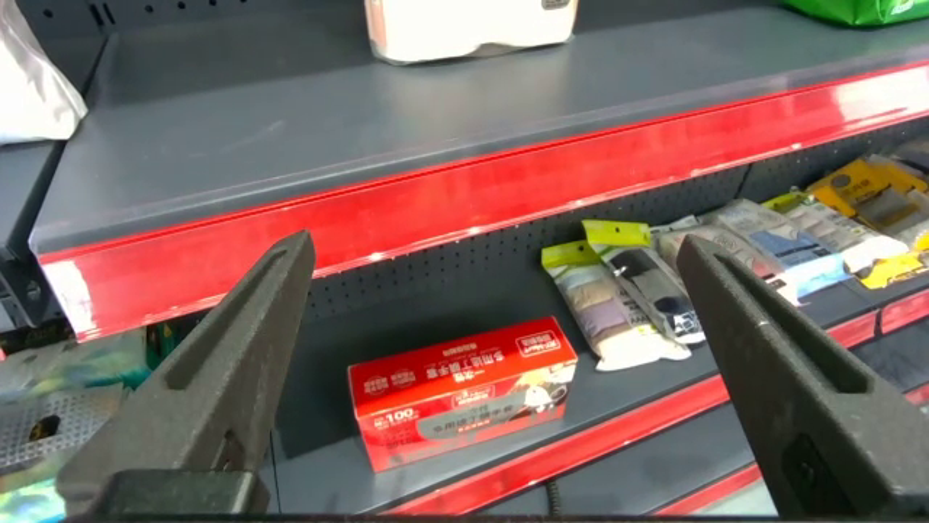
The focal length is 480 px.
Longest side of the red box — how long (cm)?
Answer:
around 24.2 centimeters
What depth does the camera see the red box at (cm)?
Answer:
around 49.4 centimeters
